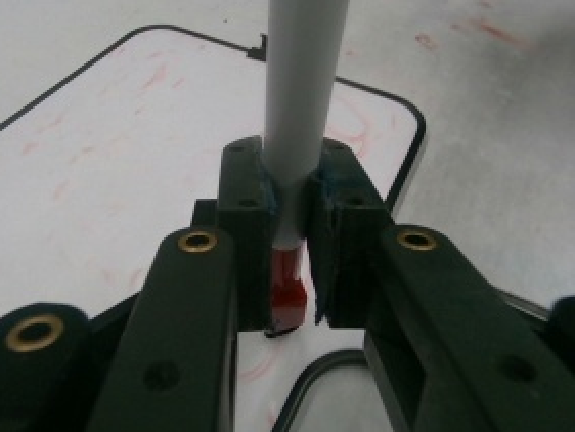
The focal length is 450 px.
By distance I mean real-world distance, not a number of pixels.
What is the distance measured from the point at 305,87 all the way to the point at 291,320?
0.07 meters

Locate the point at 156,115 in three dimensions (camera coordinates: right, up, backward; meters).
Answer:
(-0.058, 0.045, -0.193)

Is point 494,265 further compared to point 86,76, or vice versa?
point 86,76

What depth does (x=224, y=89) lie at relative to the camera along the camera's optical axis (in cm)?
20.8

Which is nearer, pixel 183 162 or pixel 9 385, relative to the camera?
pixel 9 385

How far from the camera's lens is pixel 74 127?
0.604 ft

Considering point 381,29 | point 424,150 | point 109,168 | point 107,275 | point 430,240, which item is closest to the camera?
point 430,240

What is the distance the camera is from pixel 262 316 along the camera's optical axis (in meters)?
0.09

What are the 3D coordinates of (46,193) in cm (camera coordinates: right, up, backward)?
(-9.1, 0.8, -16.1)

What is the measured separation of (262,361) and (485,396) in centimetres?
8.7

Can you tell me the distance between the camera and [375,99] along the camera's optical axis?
21.0 centimetres

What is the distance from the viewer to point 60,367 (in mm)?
54

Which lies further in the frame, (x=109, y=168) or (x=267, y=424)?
(x=109, y=168)

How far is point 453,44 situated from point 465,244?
14.2 cm

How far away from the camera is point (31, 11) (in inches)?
9.80

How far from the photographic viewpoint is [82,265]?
5.64 inches

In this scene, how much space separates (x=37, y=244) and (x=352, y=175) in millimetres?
113

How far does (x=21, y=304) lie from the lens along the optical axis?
5.25 inches

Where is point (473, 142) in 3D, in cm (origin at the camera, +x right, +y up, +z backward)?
(8.1, 3.3, -20.0)

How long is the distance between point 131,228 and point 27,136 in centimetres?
7.1

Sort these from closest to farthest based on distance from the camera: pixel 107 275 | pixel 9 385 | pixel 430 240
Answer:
pixel 9 385 < pixel 430 240 < pixel 107 275

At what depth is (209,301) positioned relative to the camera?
0.205ft
